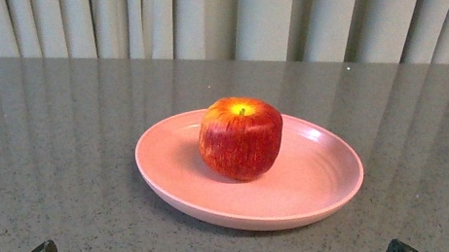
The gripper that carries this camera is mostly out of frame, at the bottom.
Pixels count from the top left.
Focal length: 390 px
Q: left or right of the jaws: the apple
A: Right
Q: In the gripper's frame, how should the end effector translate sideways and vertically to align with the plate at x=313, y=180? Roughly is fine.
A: 109 millimetres right and 116 millimetres down
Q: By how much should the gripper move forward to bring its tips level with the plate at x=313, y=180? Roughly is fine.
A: 214 millimetres
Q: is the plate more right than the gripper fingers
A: Yes
